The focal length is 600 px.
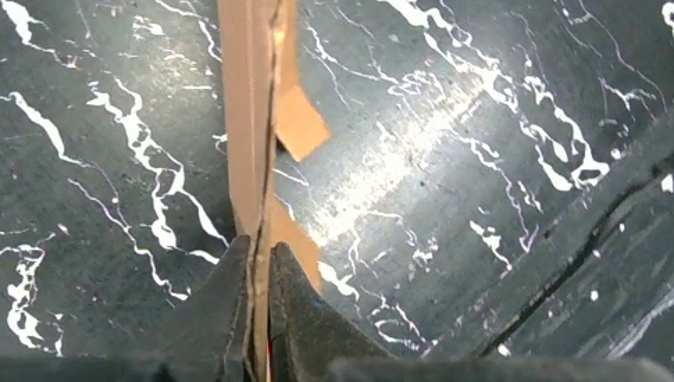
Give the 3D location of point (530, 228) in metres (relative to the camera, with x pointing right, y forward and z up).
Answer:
(0.134, 0.438, -0.026)

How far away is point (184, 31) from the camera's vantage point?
0.374 metres

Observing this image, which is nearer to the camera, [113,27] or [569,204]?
[113,27]

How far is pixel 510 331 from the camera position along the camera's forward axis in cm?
44.4

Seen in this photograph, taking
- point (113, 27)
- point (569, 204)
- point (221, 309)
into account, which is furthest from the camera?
point (569, 204)

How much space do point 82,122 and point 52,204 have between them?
5.6cm

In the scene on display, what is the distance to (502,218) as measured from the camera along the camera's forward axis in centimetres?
43.2

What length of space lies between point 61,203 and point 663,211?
0.422 m

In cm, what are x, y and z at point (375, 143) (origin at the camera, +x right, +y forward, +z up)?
(2.5, 40.8, 3.2)

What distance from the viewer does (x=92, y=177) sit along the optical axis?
368mm

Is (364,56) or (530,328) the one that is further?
(530,328)

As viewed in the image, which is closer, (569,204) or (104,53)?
(104,53)

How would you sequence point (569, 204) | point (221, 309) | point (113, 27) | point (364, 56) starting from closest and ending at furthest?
1. point (221, 309)
2. point (113, 27)
3. point (364, 56)
4. point (569, 204)

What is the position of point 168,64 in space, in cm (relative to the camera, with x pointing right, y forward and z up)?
(-10.8, 37.3, 8.1)

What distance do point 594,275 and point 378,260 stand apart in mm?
162

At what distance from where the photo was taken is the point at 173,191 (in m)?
0.380

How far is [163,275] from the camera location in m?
0.383

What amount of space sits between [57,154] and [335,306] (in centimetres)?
20.7

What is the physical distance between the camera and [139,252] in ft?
1.240

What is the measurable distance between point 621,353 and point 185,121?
35.0 cm

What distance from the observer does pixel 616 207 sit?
0.454 metres

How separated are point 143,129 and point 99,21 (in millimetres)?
73

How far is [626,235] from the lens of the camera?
0.458 meters
